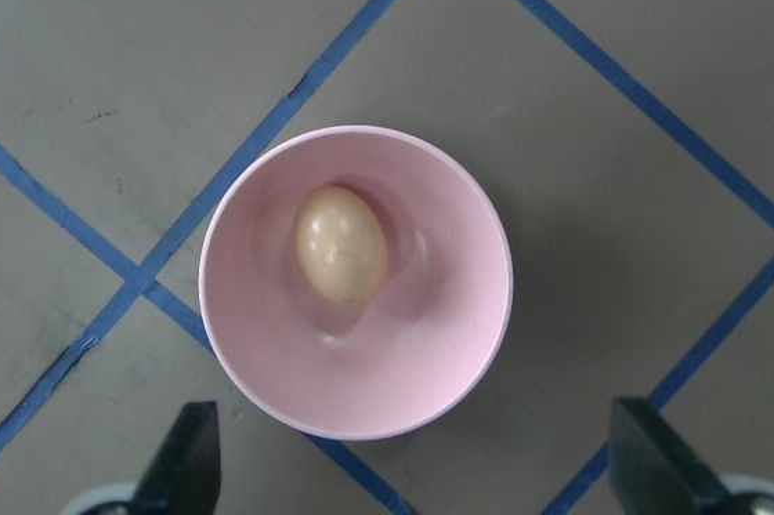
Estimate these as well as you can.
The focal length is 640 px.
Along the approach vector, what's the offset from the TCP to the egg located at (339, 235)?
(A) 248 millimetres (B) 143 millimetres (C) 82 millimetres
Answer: (B)
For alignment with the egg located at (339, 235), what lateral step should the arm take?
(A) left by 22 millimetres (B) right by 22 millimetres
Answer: (A)
